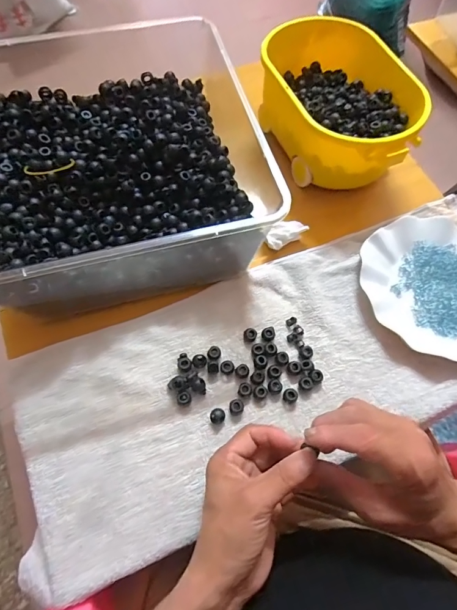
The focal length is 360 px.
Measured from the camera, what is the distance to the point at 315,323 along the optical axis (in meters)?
0.421

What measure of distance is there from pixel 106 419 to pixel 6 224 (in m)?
0.224

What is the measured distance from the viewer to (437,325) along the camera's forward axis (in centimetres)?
41.8

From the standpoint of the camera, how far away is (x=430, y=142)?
52.10 inches

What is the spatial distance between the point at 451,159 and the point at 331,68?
1.038m

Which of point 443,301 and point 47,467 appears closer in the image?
point 47,467

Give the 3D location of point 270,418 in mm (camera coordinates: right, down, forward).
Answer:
(45, 119, 381)

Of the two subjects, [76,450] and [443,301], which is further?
[443,301]

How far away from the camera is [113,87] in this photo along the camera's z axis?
441mm

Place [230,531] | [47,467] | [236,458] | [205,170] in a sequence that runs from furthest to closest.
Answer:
1. [205,170]
2. [47,467]
3. [236,458]
4. [230,531]

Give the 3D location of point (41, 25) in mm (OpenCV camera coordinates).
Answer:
(-710, -1060, 1379)

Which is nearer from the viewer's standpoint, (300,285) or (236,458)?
(236,458)

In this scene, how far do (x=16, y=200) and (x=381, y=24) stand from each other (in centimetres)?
146.7

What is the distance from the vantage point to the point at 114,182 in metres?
0.425

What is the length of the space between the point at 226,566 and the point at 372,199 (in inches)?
19.90

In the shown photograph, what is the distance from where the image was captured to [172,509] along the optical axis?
1.125 ft

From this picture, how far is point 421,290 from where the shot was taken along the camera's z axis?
43.7cm

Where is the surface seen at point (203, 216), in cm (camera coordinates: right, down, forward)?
(-2.8, -9.9, 40.3)

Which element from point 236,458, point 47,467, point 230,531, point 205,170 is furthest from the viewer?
point 205,170

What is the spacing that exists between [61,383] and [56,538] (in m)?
0.142

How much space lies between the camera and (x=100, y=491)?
1.136 ft

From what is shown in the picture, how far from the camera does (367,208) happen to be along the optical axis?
1.850 ft

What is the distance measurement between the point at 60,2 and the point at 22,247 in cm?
167.8
